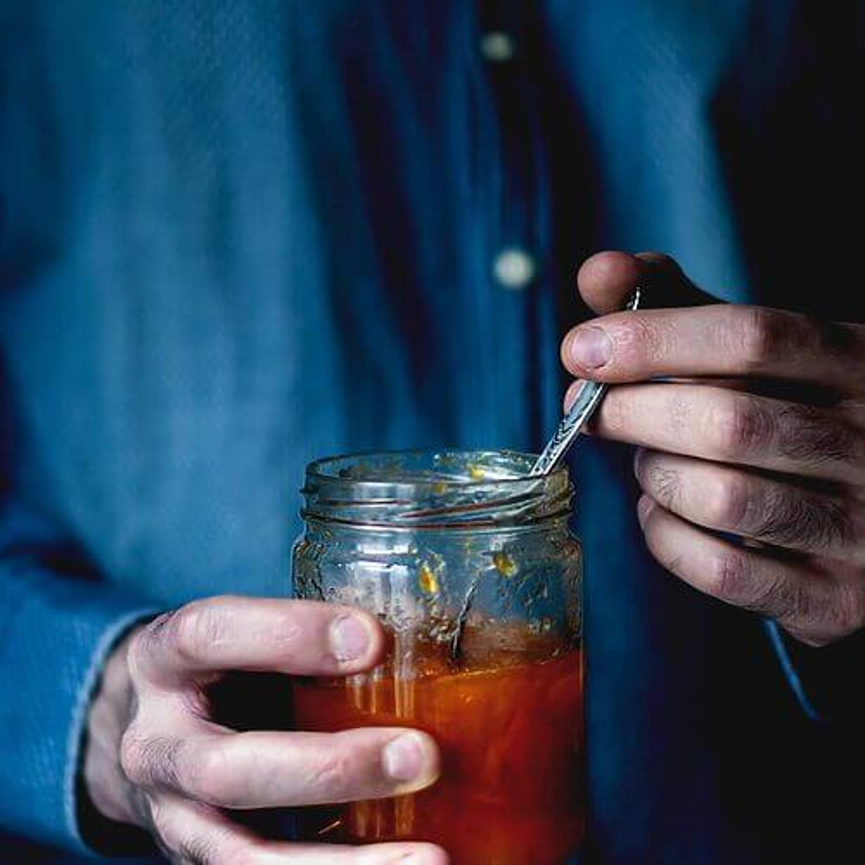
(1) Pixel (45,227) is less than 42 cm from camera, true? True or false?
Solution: False
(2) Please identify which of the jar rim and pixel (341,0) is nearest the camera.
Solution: The jar rim
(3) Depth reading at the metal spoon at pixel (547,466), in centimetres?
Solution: Approximately 44.0 cm
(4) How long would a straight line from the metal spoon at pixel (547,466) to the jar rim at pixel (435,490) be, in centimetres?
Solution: Approximately 3.7 cm
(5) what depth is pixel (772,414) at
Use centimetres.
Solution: Approximately 44.9 cm
